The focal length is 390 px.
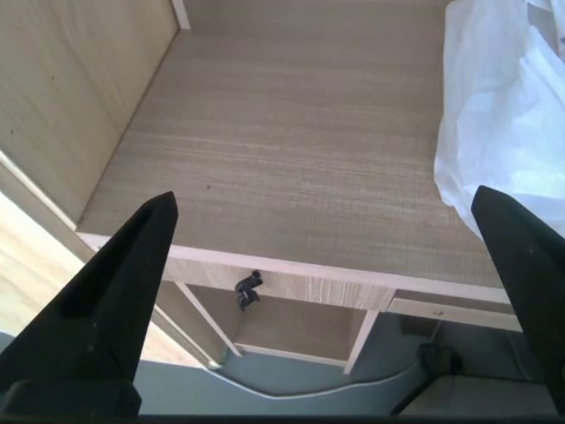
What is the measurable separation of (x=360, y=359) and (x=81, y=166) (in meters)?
0.831

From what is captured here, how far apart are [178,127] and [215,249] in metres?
0.167

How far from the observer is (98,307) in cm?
8.2

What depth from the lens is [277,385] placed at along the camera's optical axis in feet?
3.111

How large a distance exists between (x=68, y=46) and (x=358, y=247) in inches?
12.57

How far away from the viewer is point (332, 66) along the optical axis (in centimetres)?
48.8

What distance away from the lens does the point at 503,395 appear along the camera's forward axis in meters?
0.903

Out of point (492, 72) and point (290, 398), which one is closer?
point (492, 72)

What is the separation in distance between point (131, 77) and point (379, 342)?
33.54 inches

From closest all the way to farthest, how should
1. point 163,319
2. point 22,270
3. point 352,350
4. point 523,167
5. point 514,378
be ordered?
1. point 523,167
2. point 22,270
3. point 163,319
4. point 352,350
5. point 514,378

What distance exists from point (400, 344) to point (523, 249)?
0.974 m

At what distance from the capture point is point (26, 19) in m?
0.295

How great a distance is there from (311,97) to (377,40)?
0.143 meters

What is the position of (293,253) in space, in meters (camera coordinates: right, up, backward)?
(0.010, -0.039, -0.351)

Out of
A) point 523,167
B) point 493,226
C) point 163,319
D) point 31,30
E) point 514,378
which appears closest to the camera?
point 493,226

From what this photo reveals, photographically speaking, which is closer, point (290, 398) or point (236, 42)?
point (236, 42)

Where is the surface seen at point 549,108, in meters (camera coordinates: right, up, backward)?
(0.183, 0.071, -0.257)

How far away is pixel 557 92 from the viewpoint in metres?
0.255

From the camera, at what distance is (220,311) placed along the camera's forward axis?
0.749 m

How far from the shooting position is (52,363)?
69mm

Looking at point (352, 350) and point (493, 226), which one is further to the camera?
point (352, 350)

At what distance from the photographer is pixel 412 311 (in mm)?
456

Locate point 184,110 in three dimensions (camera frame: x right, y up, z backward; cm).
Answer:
(-11.8, 12.1, -45.5)
